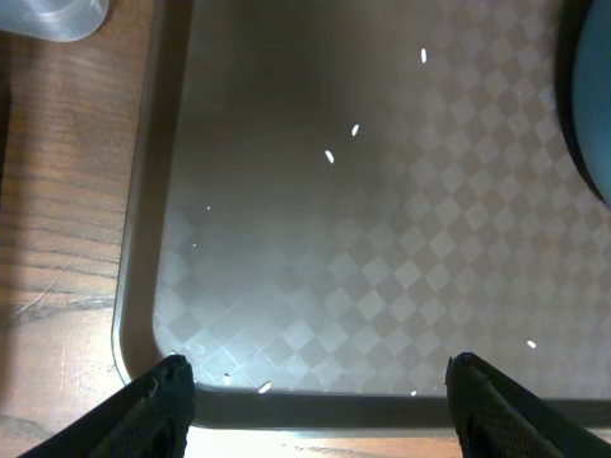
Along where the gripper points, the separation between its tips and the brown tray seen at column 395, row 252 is 4.4 inches.
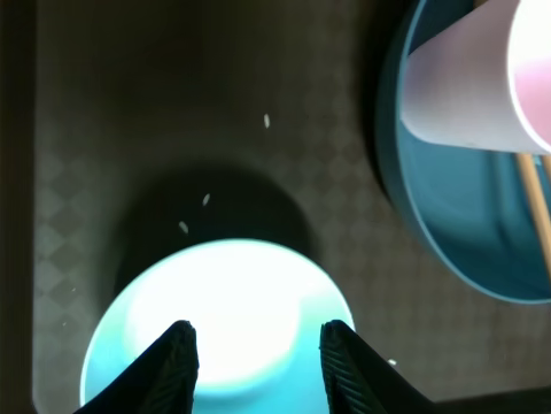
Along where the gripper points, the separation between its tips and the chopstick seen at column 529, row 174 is 4.7 inches.
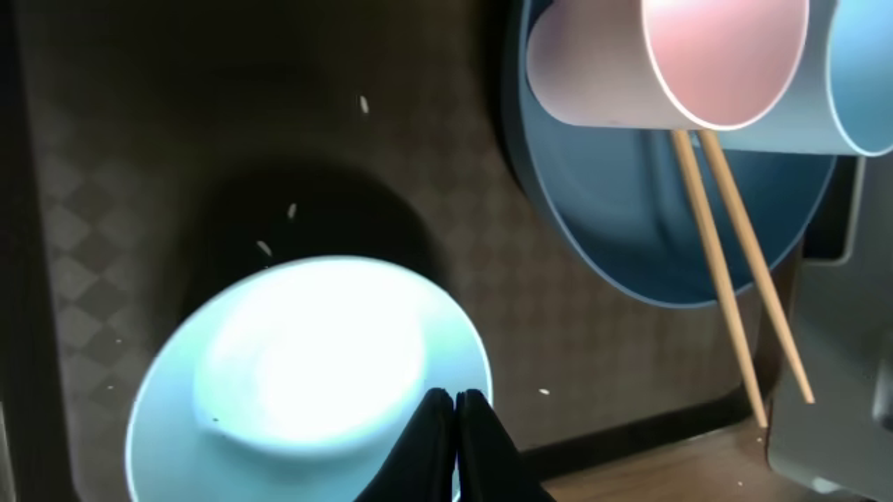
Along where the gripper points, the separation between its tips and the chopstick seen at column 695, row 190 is 5.1 inches.
